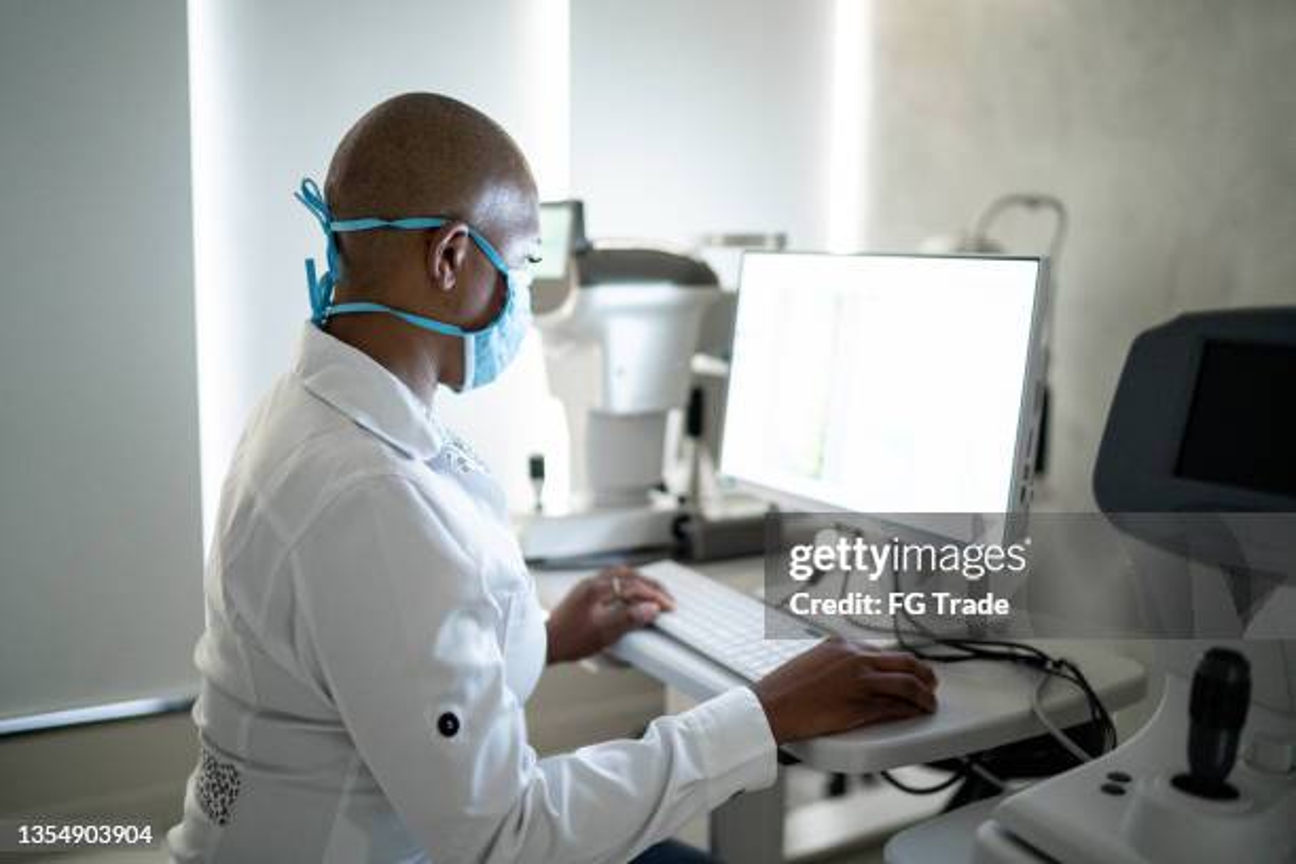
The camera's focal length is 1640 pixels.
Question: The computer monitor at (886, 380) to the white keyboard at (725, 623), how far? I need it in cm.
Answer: 37.1 cm

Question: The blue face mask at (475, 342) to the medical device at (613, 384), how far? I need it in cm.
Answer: 75.5 cm

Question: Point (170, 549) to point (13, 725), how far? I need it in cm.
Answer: 35.8 cm

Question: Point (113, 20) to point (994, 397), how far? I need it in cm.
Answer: 146.5 cm

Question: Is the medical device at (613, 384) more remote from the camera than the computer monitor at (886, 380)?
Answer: Yes

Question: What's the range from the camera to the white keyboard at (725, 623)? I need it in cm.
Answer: 209.5 cm

